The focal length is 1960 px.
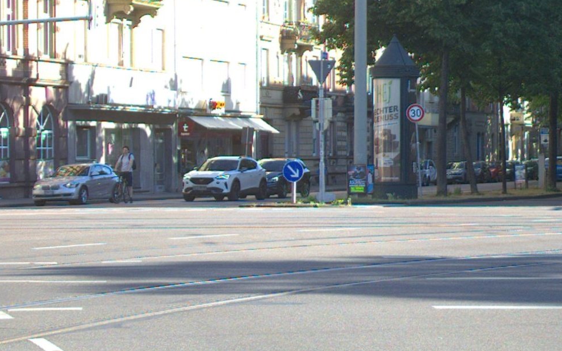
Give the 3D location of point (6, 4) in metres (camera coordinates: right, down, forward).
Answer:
(-9.92, -6.13, 71.41)

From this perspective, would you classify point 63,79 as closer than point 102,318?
No

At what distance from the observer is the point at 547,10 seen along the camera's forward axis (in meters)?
68.6

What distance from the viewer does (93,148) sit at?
3056 inches

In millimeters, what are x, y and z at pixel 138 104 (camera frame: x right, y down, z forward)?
(-5729, -2827, 79230)

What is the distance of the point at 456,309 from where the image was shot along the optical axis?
55.0ft

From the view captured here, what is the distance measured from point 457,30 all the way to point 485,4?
323cm

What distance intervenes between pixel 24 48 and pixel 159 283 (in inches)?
2117

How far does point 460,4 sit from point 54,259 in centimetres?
4513

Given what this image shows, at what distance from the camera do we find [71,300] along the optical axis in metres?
17.5

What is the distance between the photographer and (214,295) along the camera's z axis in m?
17.9

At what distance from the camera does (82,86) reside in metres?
76.9

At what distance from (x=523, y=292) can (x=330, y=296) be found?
201 centimetres

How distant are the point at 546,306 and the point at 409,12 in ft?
169

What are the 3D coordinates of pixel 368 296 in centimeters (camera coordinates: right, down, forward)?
(80, 111, 1802)

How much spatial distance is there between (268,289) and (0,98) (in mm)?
52462

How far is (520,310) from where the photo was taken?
16761 millimetres

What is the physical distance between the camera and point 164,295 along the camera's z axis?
18.1 meters

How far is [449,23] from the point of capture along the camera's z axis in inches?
2646
